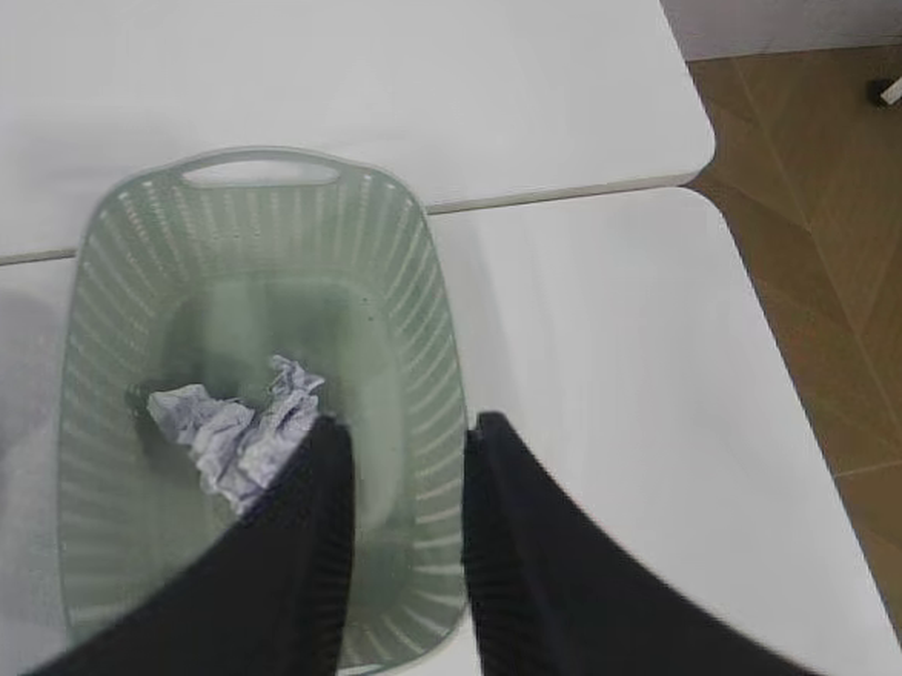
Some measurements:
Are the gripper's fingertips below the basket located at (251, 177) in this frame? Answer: Yes.
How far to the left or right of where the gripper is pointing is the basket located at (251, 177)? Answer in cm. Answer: 6.7 cm to the left.
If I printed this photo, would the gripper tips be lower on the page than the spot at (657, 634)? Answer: No.
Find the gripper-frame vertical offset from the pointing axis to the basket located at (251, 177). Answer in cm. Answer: The gripper should go 2.8 cm down.
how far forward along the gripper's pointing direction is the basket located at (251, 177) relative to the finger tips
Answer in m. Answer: About 0.238 m along the axis.
